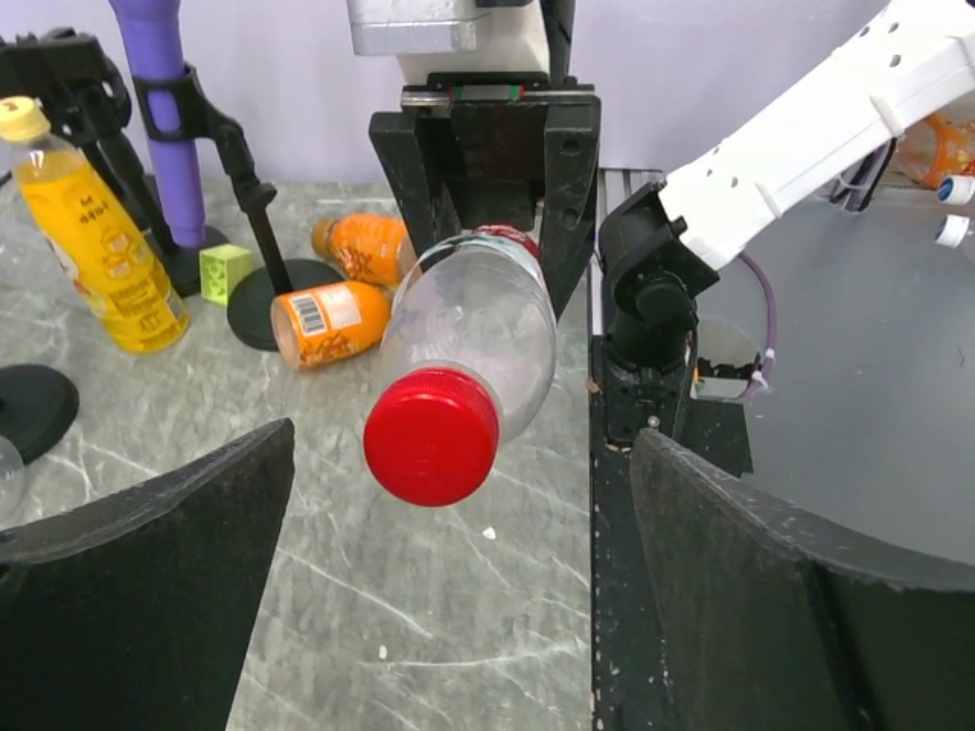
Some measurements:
Rotate this picture by 180°. Which side is the purple microphone on relative to the red cap at [431, 434], left or right?
right

If a detector's box slid from the purple microphone onto the red cap at [431, 434] by mistake, did it slide left or right?
right

In a depth image where larger numbers mean farther from the camera, which would have the smaller value, the red cap at [431, 434] or the purple microphone?
the red cap

Which image half, right or left, should the arm drop a lid in so it is on the other side from the yellow bottle at [107, 258]?
right

Suppose you list the objects from nearest to farthest relative to the camera. Is the yellow bottle at [107, 258] listed later than the red cap at [431, 434]?
yes

With pixel columns counted from the left edge, is the centre column minus the yellow bottle at [107, 258]'s column positive or negative?
positive

